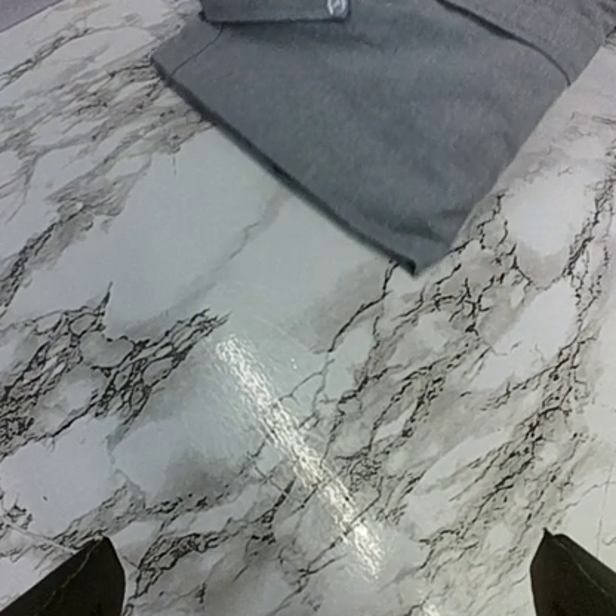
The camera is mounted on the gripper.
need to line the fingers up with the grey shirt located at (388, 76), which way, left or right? Looks like right.
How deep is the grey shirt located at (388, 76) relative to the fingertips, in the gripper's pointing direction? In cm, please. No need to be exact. 19cm more.
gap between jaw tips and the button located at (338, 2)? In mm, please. 244mm, roughly.
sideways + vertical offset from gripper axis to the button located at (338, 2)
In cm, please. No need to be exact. Move 1cm to the right and 14cm up.
